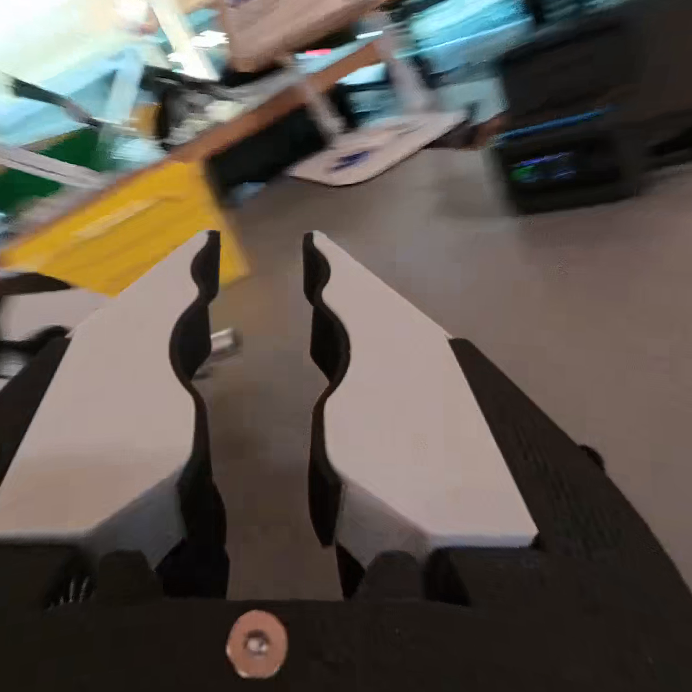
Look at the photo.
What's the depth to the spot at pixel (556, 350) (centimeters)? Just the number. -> 24.0
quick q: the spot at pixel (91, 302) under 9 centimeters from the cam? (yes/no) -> No
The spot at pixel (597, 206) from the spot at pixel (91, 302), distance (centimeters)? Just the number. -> 28.2
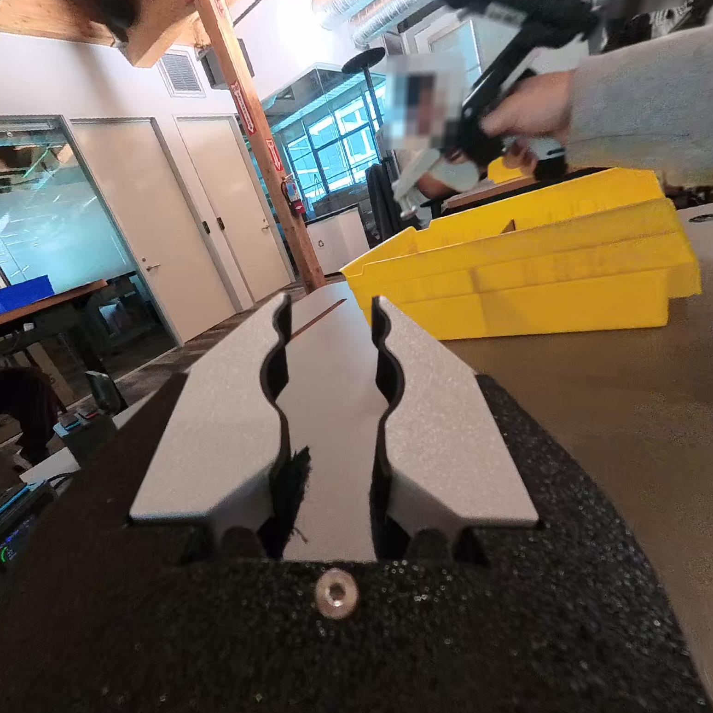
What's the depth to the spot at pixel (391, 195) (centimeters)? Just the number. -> 208.5
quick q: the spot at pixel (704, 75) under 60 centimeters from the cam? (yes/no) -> Yes
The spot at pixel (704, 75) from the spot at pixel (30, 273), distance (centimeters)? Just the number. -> 411.6
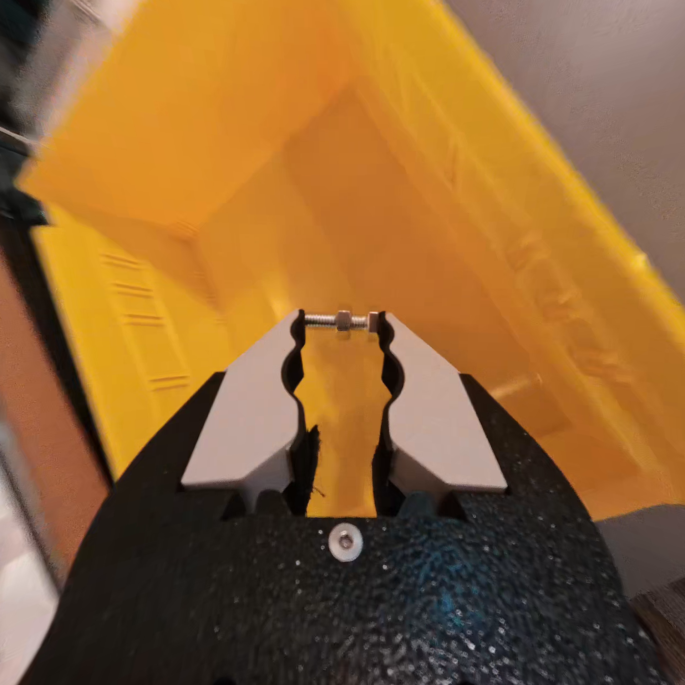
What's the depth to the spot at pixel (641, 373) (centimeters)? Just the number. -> 8.3
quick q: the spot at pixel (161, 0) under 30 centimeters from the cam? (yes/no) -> Yes
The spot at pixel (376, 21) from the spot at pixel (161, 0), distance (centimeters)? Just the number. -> 10.3
